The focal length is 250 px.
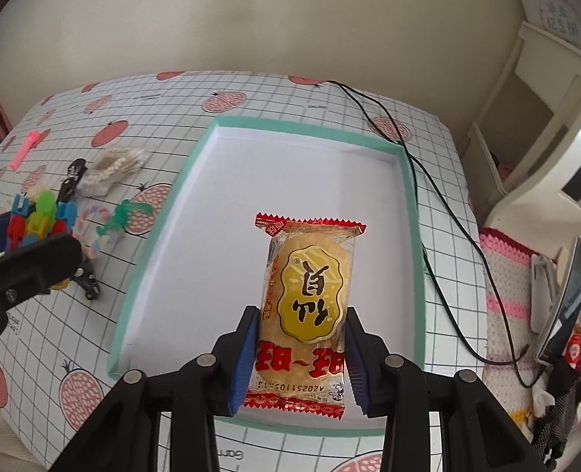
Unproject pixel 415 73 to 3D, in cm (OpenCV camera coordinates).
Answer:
(24.0, -32.2, 37.6)

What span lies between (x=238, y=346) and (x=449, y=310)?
20.8 centimetres

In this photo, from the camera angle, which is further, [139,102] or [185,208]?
[139,102]

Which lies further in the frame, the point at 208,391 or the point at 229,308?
the point at 229,308

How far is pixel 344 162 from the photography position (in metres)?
0.28

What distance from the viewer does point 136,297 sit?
175mm

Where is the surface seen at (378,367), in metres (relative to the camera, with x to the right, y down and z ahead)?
(0.030, 0.044, 0.074)

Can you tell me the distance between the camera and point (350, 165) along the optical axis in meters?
0.28

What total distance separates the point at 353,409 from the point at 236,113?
0.38 m

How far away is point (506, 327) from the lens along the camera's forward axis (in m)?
0.19

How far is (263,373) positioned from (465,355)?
0.20 meters

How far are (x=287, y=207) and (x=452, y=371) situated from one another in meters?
0.23

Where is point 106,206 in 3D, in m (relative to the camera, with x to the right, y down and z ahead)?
(-0.218, -0.037, 0.241)

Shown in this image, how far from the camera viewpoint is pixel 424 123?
0.36 meters

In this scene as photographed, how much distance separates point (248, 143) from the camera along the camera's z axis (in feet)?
0.96

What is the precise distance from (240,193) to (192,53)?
1.477 ft

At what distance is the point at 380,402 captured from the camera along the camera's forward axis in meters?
0.06

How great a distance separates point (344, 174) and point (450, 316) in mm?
189

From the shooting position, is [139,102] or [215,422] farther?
[139,102]

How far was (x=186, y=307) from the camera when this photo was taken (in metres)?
0.19

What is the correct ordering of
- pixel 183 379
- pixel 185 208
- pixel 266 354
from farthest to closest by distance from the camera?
pixel 185 208 > pixel 266 354 > pixel 183 379

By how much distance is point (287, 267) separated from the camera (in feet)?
0.36

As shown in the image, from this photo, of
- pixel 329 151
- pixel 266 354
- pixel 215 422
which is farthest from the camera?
pixel 329 151
